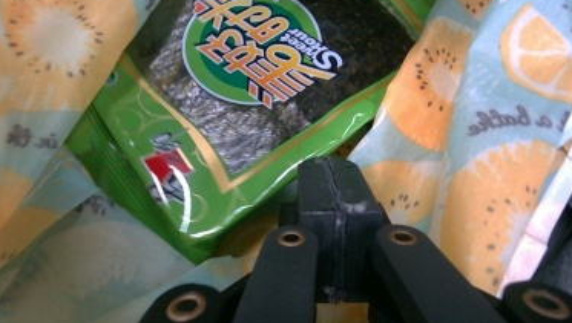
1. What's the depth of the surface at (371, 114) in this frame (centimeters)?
11.6 cm
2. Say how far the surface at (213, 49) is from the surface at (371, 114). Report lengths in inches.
2.5 in
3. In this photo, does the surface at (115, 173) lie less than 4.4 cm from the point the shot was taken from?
nope
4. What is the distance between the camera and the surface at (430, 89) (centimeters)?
11.0 cm
